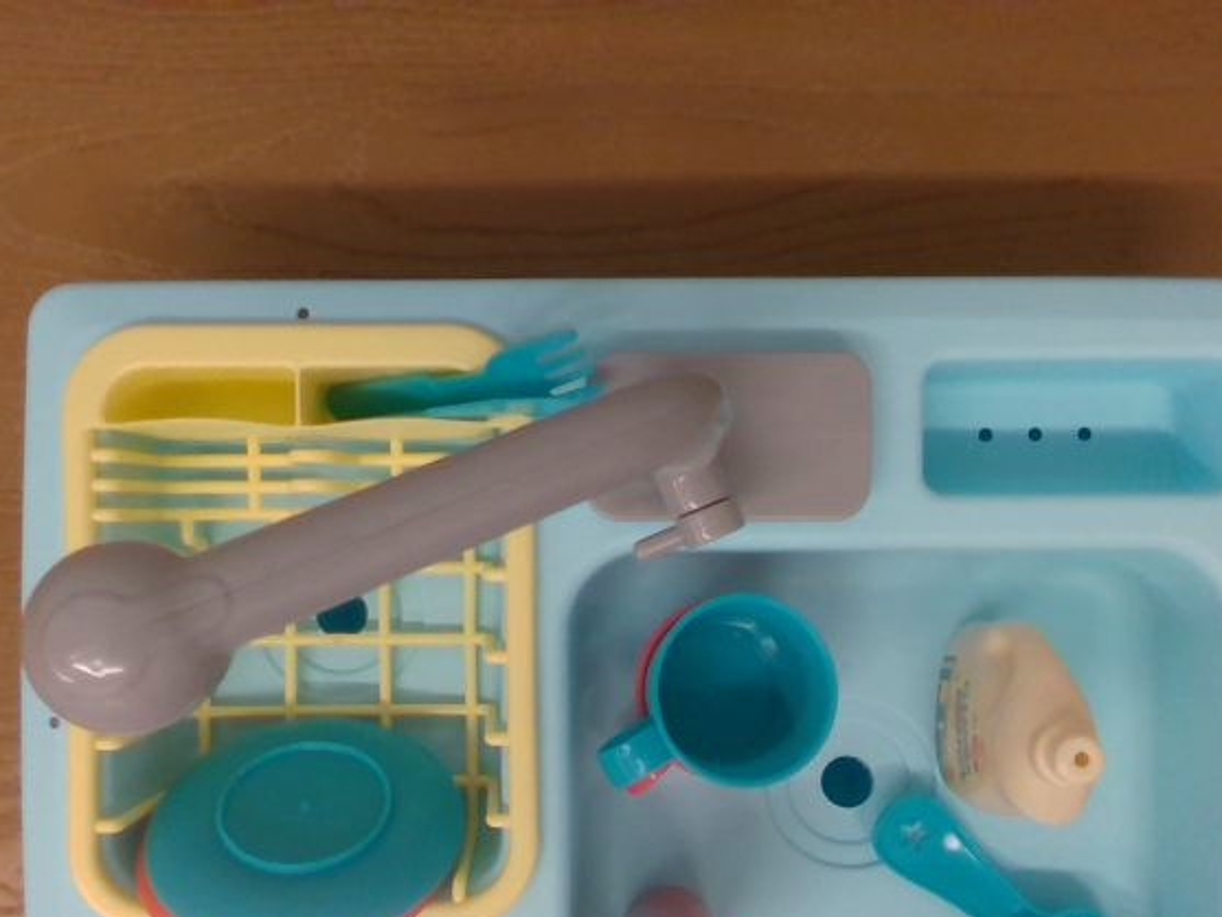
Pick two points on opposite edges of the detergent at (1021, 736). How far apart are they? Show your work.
True size ≈ 6.3 cm
Opposite edges: (1021, 621), (1021, 817)
Size in the image = 817 - 621 = 196 px
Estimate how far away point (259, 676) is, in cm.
46.6
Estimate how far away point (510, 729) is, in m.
0.40
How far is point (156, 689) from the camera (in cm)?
21.7
